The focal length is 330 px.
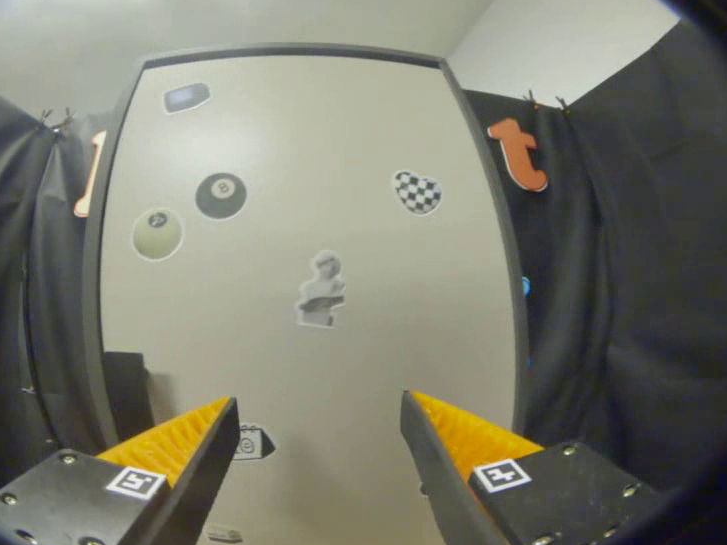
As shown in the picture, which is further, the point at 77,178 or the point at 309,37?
the point at 309,37

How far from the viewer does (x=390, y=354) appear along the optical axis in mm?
211

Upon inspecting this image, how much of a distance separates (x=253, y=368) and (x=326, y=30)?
1975 mm

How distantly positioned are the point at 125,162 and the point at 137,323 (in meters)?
0.14

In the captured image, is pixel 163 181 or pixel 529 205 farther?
pixel 529 205

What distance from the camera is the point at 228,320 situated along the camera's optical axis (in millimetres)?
190

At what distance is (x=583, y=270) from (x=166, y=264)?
950mm

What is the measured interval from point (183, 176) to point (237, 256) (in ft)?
0.26

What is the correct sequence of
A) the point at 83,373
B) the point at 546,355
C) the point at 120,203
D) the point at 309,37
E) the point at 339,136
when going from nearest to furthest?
the point at 120,203 → the point at 339,136 → the point at 83,373 → the point at 546,355 → the point at 309,37

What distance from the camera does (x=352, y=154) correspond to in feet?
0.75

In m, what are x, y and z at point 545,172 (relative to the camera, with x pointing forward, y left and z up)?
(0.803, -0.535, 0.324)

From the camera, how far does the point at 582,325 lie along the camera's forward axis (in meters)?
0.77

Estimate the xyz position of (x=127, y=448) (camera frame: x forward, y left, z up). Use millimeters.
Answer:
(74, 78, -71)

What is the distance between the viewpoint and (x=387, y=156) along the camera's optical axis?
0.24 metres

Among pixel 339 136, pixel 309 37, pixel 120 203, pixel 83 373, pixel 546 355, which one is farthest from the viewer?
pixel 309 37

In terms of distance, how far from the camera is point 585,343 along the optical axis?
788mm

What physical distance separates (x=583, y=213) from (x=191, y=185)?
3.198ft

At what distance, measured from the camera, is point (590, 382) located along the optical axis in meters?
0.78

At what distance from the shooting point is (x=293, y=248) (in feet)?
0.68

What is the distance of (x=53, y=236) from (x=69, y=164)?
29.1 cm

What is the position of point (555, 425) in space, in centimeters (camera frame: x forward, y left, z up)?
(78.8, -61.9, -53.8)

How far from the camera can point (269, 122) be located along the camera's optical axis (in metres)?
0.22

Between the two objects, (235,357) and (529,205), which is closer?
(235,357)
